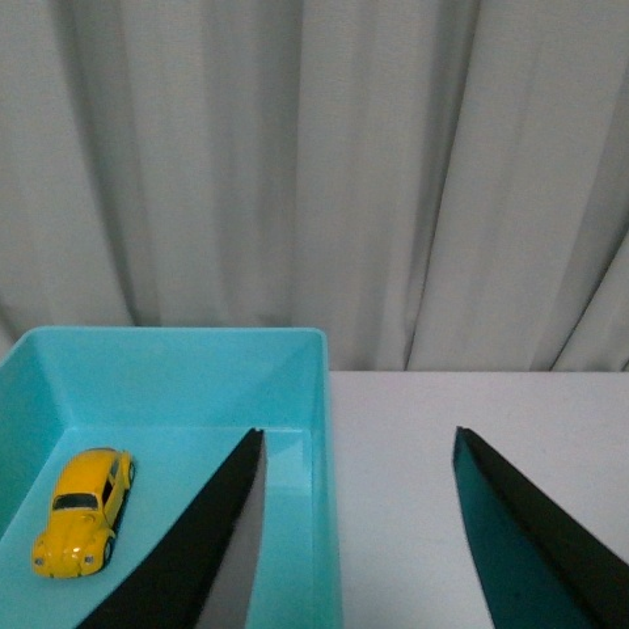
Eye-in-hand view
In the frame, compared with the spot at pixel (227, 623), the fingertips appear higher.
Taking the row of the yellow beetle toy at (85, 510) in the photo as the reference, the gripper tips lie above it.
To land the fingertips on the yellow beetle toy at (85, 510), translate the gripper 15.6 cm left, 21.6 cm down and 16.3 cm forward.
